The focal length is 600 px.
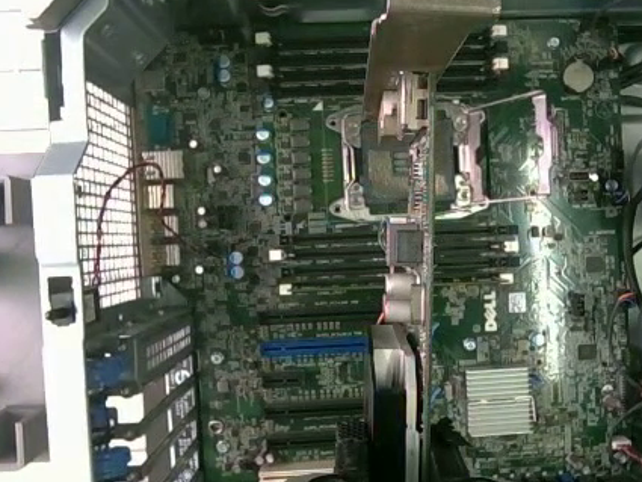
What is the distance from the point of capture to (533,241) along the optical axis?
380mm

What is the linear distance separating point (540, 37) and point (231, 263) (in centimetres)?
24.8

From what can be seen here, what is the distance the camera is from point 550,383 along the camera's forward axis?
379 millimetres

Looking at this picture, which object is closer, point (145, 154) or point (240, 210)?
point (145, 154)

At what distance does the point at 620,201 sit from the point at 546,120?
0.092m

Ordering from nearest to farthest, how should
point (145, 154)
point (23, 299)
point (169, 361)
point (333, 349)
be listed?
point (169, 361) → point (145, 154) → point (333, 349) → point (23, 299)

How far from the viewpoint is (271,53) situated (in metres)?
0.378

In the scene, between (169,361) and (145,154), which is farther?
(145,154)

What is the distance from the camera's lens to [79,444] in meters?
0.241

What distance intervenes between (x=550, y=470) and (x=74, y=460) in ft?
0.961

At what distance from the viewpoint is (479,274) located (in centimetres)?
37.9

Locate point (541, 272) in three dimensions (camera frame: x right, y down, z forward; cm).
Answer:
(14.5, 2.1, 37.9)

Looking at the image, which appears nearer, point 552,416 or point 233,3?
point 233,3

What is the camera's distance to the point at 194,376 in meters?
0.386

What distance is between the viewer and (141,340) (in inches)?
11.51

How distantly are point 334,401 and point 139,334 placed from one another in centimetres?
14.6

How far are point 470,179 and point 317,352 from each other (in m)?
0.149

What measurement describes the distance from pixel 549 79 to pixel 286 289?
21.7cm

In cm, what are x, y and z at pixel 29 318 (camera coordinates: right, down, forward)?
(-19.5, 5.2, 41.2)

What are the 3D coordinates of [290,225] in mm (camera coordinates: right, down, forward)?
(-19, -9, 387)

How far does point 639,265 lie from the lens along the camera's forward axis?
387 mm

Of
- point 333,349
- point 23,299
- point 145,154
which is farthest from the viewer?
point 23,299

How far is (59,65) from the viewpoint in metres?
0.259
